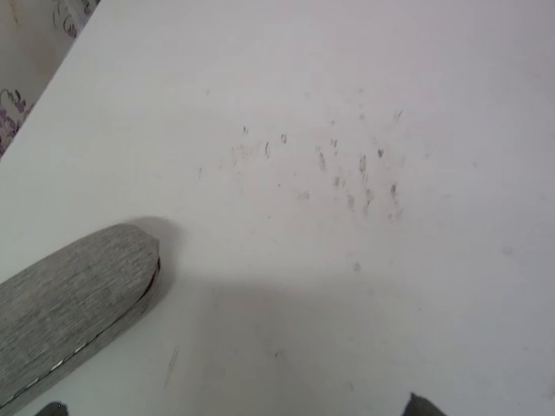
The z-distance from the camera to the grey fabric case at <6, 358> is 14.6 cm.
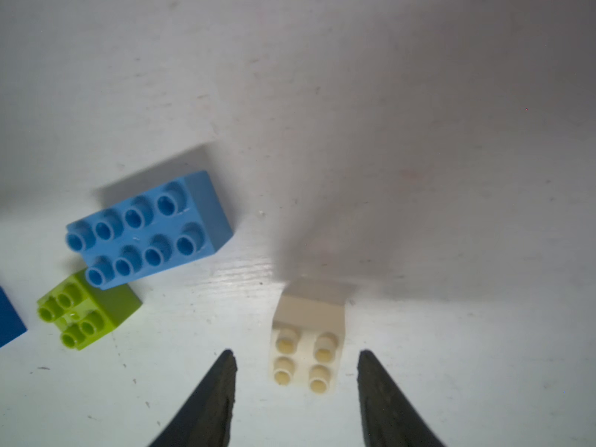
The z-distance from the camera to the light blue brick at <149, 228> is 10.3 cm.
